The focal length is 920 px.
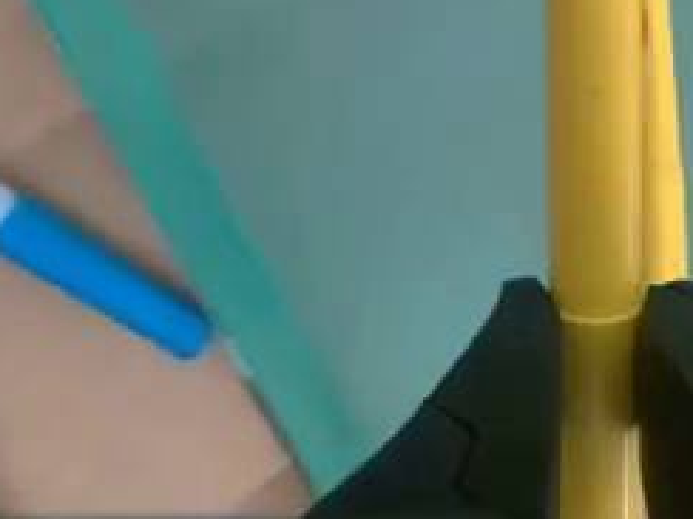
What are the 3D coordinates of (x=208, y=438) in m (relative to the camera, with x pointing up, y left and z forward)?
(-0.039, 0.030, 0.217)

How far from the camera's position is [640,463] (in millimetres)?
90

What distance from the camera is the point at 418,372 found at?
0.223m

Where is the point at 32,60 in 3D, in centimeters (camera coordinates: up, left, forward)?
(3.8, 5.9, 18.4)

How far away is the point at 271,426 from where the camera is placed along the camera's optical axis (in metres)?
0.220

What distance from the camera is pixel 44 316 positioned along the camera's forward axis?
0.200 meters

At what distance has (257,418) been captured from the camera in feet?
0.718

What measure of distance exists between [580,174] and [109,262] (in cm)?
12.3

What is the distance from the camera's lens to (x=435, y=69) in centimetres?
20.1

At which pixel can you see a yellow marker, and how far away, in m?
[595, 7], 0.086 m

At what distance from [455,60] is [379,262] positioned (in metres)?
0.049

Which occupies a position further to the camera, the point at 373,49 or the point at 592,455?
the point at 373,49

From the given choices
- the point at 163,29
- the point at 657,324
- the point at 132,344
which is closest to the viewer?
the point at 657,324

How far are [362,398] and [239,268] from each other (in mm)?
45

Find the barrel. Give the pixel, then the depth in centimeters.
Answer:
[595,270], 9.3 centimeters

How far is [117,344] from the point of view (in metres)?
0.206

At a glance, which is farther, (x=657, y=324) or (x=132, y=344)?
(x=132, y=344)

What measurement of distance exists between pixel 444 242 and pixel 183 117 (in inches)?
2.55

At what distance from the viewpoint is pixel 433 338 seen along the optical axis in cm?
22.2
